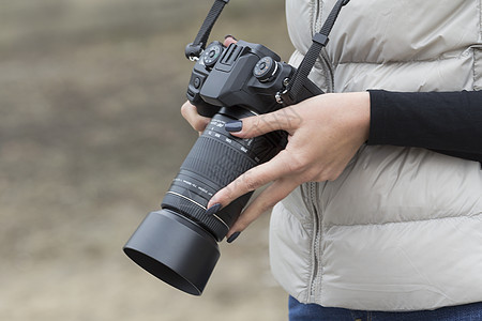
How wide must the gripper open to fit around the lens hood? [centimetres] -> about 8.4 cm
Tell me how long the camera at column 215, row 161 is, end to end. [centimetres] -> about 25.2 cm
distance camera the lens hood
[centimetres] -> about 98.8 cm
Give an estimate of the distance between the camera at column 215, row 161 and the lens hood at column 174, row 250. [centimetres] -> about 9.8 cm
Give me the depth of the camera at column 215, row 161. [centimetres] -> about 100.5 cm
